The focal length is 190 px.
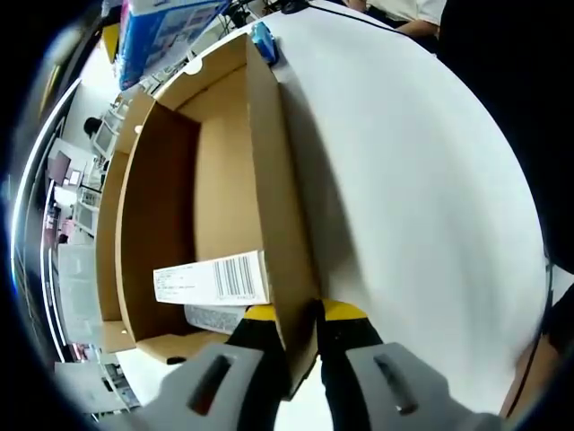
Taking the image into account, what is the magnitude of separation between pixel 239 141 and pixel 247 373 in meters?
0.216

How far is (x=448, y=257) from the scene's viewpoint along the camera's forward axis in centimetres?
11.5

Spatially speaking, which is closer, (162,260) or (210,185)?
(162,260)

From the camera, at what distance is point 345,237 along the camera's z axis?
14.7 cm

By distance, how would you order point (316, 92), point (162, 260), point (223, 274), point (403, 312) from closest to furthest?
point (223, 274)
point (403, 312)
point (162, 260)
point (316, 92)

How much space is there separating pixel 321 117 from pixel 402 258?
15.4 centimetres

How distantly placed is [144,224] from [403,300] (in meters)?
0.244

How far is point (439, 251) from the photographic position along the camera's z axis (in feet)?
0.392

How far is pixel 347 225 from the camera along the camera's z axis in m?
0.148

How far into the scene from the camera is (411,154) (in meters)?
0.140

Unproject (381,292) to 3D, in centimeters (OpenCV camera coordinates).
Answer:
(6.3, 5.7, 13.0)

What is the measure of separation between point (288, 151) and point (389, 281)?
0.462ft

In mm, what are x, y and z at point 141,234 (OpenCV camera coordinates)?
(-155, 16, 136)

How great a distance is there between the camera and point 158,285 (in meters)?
0.118

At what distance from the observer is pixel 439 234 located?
12.2 centimetres

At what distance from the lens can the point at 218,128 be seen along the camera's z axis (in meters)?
0.219

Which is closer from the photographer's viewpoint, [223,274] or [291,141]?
[223,274]
